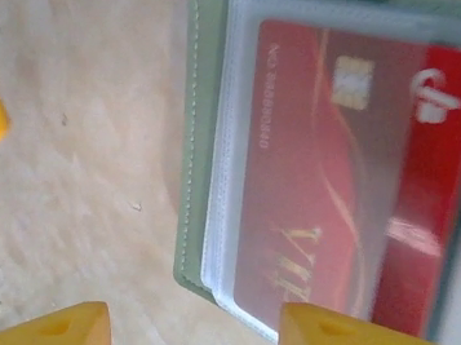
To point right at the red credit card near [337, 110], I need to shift 1.3 inches to the right and 1.1 inches up.
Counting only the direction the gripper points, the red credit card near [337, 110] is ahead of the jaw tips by 1.5 inches.
